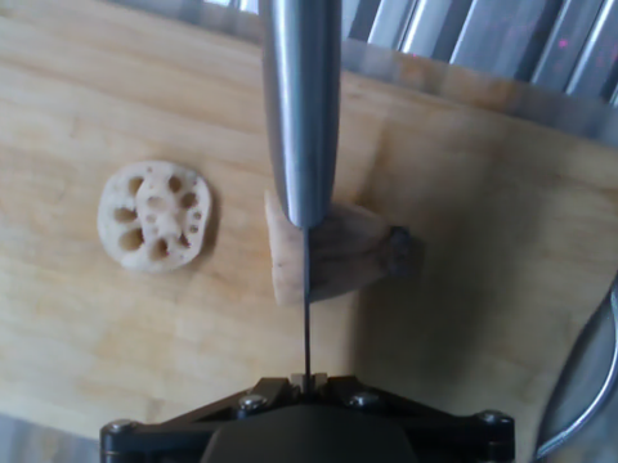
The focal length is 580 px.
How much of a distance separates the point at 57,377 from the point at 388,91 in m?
0.236

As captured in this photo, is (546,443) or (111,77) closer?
(111,77)

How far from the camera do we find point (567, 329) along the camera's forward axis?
29.2 centimetres

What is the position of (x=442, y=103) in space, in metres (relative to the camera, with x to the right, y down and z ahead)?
(0.061, -0.059, 0.265)

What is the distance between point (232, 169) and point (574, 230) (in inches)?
6.57

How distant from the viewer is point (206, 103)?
0.275 meters

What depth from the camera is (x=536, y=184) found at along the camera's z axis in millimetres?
271

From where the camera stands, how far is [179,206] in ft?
0.931

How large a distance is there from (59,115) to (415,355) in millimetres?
214

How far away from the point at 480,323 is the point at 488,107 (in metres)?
0.108

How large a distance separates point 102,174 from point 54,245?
0.157ft

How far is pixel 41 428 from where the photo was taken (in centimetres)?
36.1

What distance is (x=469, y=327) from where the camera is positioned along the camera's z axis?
0.972 ft

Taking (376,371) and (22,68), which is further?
(376,371)

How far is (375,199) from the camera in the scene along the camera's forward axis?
28.1cm

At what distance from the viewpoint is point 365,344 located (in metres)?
0.304

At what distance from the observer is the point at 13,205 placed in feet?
0.983

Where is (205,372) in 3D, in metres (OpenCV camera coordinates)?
(-0.056, 0.077, 0.318)

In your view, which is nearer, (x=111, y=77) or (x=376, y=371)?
(x=111, y=77)

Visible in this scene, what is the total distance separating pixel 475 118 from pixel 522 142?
2.4cm

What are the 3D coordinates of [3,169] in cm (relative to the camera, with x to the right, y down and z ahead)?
(-15.3, -3.1, 29.4)
